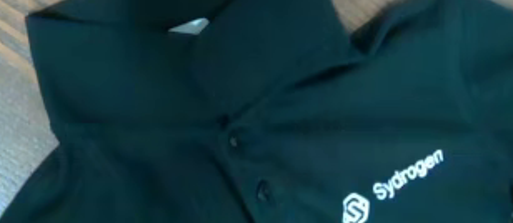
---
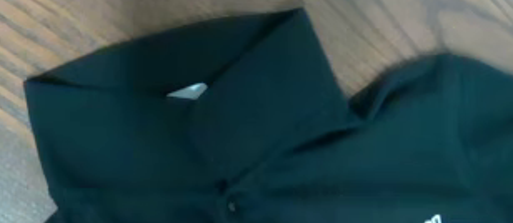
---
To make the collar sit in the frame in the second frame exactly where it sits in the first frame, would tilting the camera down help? yes
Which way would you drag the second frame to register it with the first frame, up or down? up
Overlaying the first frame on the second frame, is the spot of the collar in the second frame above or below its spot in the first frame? below
